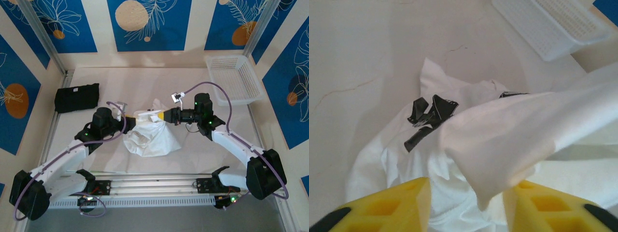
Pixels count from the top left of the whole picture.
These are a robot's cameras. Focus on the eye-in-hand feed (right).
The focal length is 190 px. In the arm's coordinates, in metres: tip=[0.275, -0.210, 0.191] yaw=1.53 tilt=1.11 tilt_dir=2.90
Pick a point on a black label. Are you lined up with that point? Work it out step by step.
Black label: at (429, 113)
Where the gripper would land if lowered vertically: (466, 186)
Gap right in the image ≈ 0.000 m
Gap up in the image ≈ 0.141 m
Image right, in the arm's axes = (cos(yaw), sin(yaw)) = (cos(1.53), sin(1.53)) = (0.041, 0.999)
Image up, in the arm's axes = (-sin(yaw), cos(yaw)) = (-0.999, 0.041)
Move = gap right × image right + gap up × image up = 0.000 × (0.041, 0.999) + 0.141 × (-0.999, 0.041) = (-0.141, 0.006) m
Target = tip + move = (0.275, -0.210) + (-0.141, 0.006) = (0.134, -0.204) m
Length of the move = √((-0.141)² + 0.006²) = 0.141 m
Lined up (within 0.02 m)? 0.141 ≥ 0.02, so no
